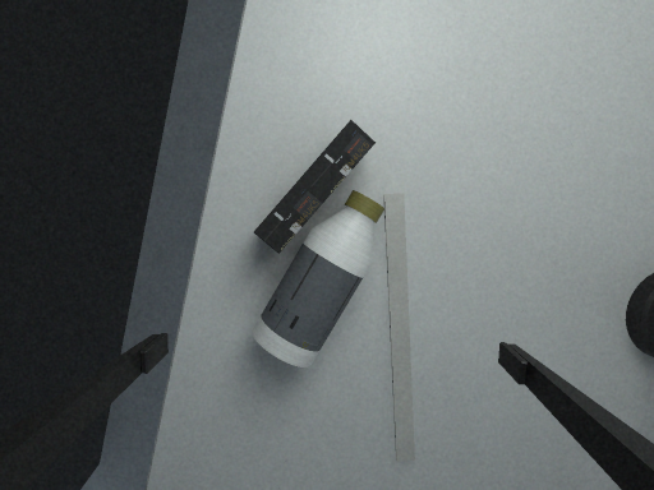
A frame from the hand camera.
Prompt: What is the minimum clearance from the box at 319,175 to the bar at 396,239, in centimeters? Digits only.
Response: 3.8

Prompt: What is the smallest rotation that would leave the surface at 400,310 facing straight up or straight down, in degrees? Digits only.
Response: 0

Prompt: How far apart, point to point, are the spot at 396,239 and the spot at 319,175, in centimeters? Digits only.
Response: 10.0

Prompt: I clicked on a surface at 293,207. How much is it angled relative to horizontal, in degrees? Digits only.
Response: 0

